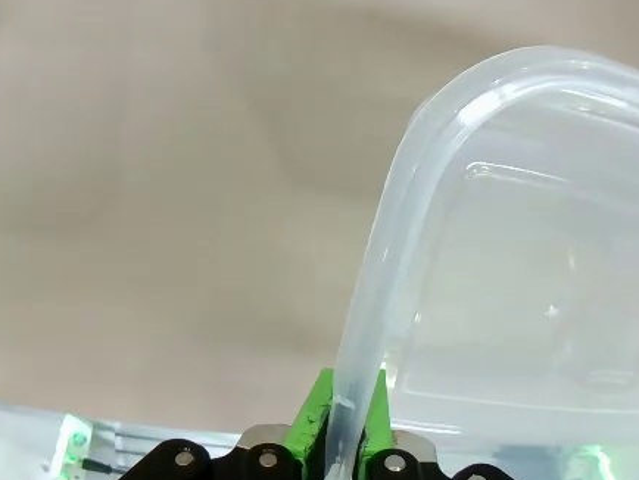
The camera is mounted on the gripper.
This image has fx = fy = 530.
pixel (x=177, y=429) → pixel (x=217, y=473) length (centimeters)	31.0
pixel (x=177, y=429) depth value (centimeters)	38.5
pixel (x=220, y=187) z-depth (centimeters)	30.5
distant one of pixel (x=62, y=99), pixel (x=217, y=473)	pixel (x=62, y=99)
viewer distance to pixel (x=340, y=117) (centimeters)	29.6
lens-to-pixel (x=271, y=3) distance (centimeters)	26.4
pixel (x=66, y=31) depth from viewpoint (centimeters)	25.4
